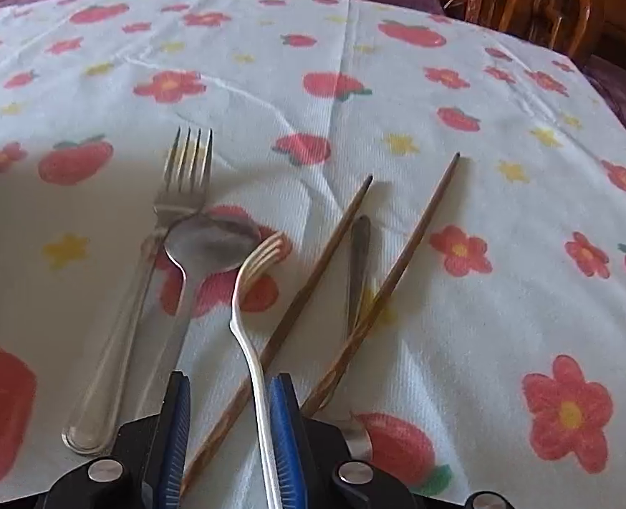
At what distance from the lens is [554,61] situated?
0.485 metres

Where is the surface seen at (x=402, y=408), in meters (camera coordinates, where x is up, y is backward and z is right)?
(-0.058, -0.161, 0.036)

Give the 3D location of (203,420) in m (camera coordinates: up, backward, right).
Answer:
(-0.060, -0.148, -0.038)

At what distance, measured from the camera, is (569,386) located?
17.4 cm

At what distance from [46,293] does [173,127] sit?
14.3cm

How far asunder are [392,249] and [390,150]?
8.6 cm

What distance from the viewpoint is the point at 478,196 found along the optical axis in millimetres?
254

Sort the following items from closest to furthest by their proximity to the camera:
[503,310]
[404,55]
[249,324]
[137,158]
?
[249,324] < [503,310] < [137,158] < [404,55]

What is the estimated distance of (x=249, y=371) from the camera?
164 millimetres

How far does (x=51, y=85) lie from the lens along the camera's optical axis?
311 mm

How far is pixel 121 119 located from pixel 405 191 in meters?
0.194

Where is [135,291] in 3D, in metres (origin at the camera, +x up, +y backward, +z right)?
(-0.016, -0.182, -0.077)

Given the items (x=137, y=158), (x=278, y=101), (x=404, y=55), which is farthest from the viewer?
(x=404, y=55)

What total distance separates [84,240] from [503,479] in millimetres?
218

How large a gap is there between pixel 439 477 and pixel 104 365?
0.136m

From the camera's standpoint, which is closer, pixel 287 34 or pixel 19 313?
pixel 19 313

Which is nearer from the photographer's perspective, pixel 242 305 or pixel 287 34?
pixel 242 305

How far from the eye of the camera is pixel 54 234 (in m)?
0.199

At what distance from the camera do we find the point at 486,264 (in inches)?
8.53

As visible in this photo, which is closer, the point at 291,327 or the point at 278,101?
the point at 291,327

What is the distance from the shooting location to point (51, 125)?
0.878 feet

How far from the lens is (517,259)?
0.731 ft

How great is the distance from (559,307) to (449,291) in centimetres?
6.6
